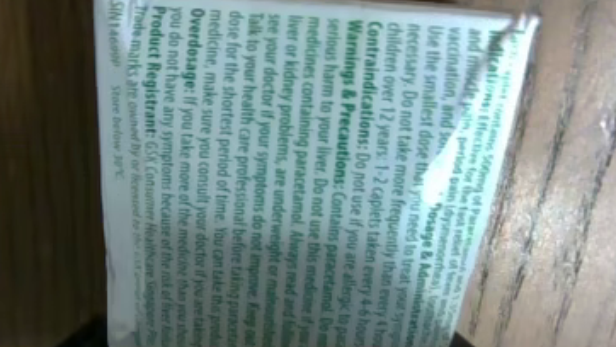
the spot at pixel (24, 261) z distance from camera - 3.8 inches
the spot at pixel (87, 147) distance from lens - 3.6 inches
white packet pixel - (305, 230)
